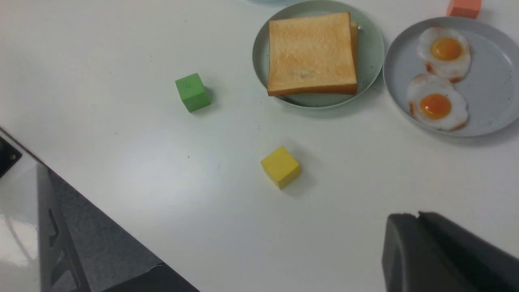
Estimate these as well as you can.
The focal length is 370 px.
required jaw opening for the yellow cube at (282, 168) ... 0.038 m
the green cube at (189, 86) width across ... 0.035 m
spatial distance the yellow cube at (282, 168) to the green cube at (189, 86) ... 0.179 m
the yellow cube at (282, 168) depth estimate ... 0.451 m
